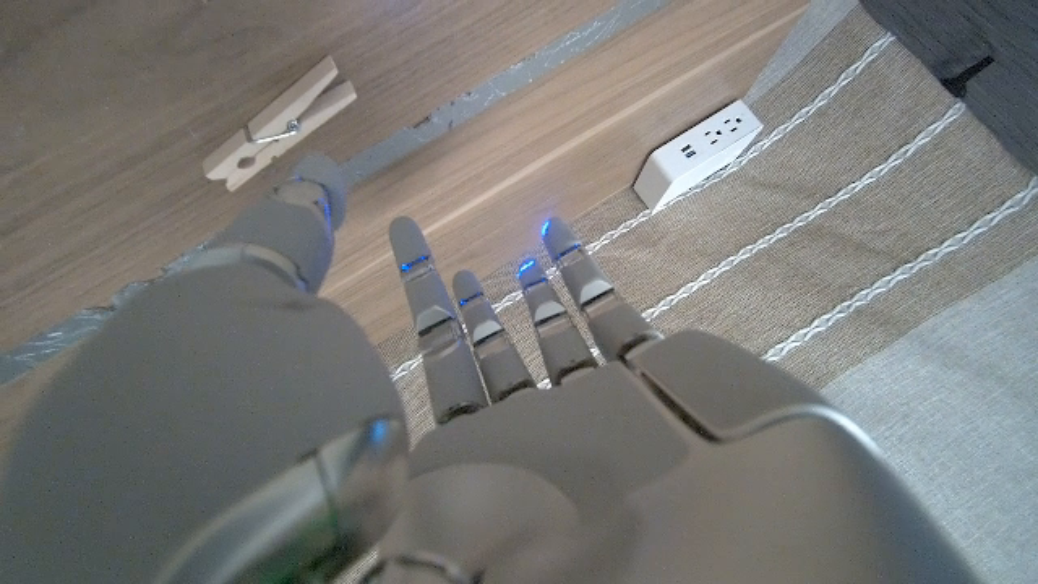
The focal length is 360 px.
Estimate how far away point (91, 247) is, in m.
0.165
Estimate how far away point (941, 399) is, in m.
0.411
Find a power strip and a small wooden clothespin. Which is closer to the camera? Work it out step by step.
Power strip: at (711, 145), depth ~ 45.7 cm
Small wooden clothespin: at (308, 104), depth ~ 16.3 cm
Compare the depths: 16.3 < 45.7
Closer: small wooden clothespin
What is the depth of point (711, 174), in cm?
50.6
